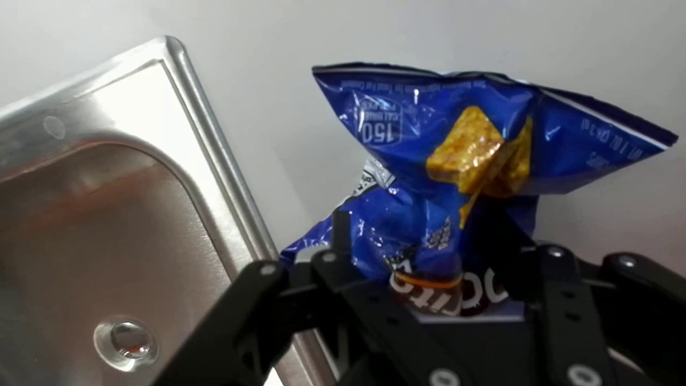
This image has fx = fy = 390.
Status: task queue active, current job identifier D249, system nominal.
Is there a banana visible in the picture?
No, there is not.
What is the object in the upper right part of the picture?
It is a crumpled blue Doritos snack bag.
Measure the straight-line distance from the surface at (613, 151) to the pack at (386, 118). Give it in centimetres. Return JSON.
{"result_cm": 7.7}
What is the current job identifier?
It is D249.
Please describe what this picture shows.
A black gripper is positioned at a crumpled blue Doritos bag over a pale surface, with a shiny metal basin on the left.
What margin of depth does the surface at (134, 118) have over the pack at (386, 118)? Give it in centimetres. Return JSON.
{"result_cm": 7.7}
